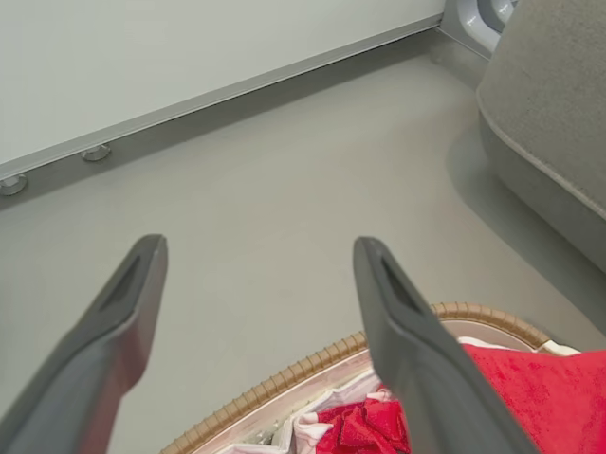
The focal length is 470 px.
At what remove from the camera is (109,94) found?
480 mm

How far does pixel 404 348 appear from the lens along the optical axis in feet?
0.272

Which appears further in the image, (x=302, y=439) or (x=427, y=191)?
(x=427, y=191)

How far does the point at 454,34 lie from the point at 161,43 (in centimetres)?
44.3

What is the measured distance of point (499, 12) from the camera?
70.9cm

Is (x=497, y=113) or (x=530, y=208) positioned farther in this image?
(x=530, y=208)

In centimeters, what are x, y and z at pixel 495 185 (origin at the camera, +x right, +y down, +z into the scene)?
(23.5, -5.1, 59.6)

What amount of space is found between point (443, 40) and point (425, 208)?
381mm

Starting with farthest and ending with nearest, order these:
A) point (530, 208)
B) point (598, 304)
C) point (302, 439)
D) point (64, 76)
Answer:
point (530, 208)
point (598, 304)
point (64, 76)
point (302, 439)

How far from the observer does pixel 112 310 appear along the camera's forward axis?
0.081 m

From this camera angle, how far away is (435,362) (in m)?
0.078

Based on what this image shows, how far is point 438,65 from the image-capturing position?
0.748 m

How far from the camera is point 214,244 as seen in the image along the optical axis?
514 mm

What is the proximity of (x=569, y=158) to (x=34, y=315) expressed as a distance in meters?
0.529

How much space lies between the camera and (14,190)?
53.6 cm

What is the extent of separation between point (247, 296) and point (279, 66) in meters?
0.303

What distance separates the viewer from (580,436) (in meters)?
0.237

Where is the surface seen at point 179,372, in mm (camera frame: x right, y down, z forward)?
(-114, 137, 423)

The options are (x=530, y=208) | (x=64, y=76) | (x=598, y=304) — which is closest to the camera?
(x=64, y=76)

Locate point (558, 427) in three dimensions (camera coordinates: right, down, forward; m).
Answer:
(0.123, 0.098, 0.236)

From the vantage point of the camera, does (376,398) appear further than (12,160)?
No

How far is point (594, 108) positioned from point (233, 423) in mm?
368

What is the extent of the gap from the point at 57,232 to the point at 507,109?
1.631 ft
